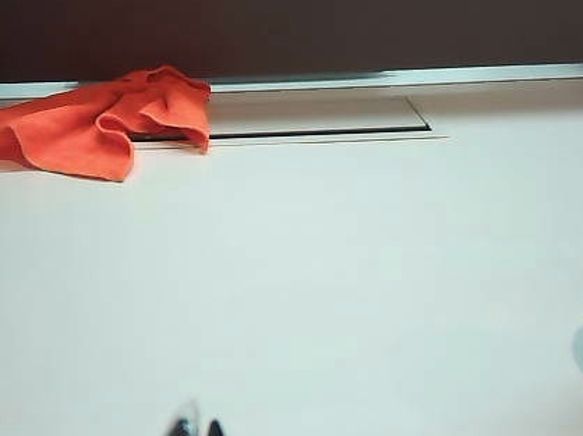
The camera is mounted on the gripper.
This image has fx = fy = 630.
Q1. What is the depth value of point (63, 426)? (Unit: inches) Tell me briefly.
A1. The distance between the lens and point (63, 426) is 11.8 in.

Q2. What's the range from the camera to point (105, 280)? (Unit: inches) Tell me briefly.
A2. Point (105, 280) appears at a camera distance of 15.8 in.

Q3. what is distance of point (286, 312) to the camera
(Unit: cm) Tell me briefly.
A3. From the lens, point (286, 312) is about 37.5 cm away.

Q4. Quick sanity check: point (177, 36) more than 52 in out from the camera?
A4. no

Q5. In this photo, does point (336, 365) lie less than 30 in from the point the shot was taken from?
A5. yes

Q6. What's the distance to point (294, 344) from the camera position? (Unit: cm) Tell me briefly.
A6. The camera is separated from point (294, 344) by 35.2 cm.

